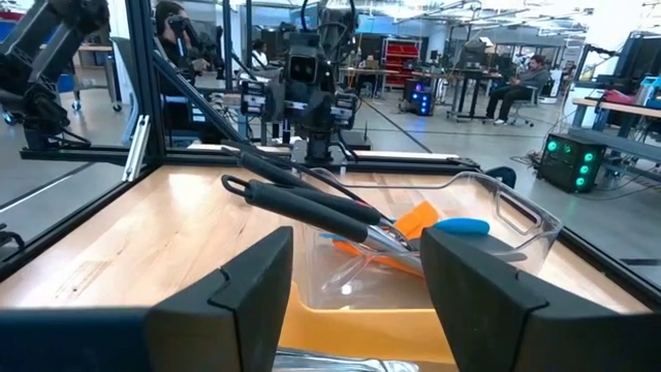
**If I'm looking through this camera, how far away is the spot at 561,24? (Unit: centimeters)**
429.6 centimeters

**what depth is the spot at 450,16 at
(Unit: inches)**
180.5 inches

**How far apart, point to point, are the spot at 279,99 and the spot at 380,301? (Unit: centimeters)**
34.3 centimeters

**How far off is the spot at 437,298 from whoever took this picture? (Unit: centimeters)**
9.4 centimeters

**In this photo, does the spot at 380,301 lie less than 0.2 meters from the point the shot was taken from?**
No

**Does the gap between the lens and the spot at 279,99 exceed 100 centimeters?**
No

